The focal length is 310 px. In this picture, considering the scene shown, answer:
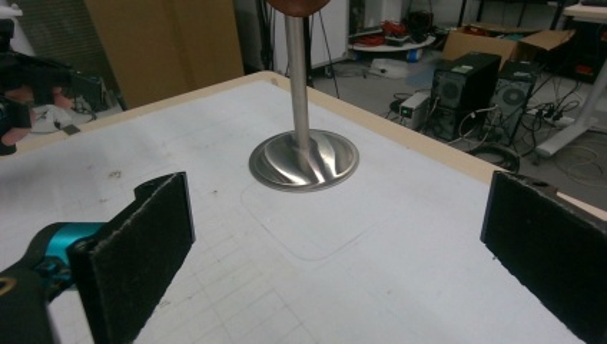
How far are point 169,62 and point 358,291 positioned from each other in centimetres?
186.2

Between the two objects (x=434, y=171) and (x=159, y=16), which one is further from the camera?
(x=159, y=16)

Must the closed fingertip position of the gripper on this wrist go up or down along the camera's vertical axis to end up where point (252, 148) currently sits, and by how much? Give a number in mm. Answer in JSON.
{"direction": "up", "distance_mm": 40}

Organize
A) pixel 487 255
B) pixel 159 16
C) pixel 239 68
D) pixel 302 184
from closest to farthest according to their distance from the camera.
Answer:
pixel 487 255
pixel 302 184
pixel 159 16
pixel 239 68

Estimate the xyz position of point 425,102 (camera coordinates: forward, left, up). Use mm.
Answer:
(1678, -662, 373)

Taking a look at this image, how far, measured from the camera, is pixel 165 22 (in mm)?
1665

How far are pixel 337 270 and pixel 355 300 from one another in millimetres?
32

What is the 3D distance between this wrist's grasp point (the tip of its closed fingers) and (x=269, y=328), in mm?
170

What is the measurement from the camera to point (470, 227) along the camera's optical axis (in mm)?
303

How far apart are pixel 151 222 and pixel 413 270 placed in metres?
0.248

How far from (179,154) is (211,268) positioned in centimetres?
22.5

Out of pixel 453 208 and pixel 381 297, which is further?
pixel 453 208

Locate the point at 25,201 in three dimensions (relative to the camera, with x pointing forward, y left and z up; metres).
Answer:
(0.386, 0.348, -0.037)

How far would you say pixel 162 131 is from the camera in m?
0.519

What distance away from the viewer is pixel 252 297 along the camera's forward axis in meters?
0.258

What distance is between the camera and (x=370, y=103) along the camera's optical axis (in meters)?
2.088

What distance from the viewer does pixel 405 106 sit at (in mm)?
1651

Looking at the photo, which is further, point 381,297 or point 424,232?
point 424,232

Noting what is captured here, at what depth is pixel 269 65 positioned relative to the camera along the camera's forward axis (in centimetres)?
144.7

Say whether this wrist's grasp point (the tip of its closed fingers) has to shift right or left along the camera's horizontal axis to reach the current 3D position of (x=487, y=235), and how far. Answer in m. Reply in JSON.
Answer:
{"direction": "right", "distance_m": 0.044}

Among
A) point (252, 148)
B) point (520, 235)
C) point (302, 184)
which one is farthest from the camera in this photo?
point (252, 148)

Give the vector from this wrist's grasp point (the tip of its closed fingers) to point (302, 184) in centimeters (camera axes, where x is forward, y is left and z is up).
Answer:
(25.9, 1.0, -0.9)

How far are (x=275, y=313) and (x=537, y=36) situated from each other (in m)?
2.637

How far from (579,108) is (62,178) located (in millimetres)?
2219

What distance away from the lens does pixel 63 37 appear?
83.61 inches

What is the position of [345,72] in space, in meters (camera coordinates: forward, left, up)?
(2.615, -0.356, 0.832)

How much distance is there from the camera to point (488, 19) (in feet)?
8.563
